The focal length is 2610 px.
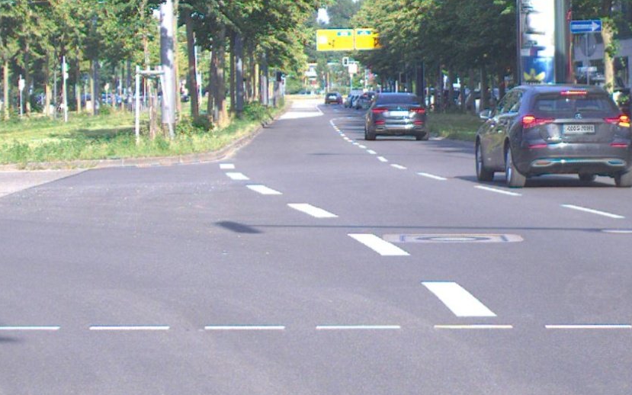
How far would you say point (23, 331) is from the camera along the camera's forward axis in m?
16.0

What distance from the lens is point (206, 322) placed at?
16.5m

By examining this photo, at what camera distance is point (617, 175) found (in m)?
35.8

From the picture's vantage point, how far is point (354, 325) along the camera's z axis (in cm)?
1625
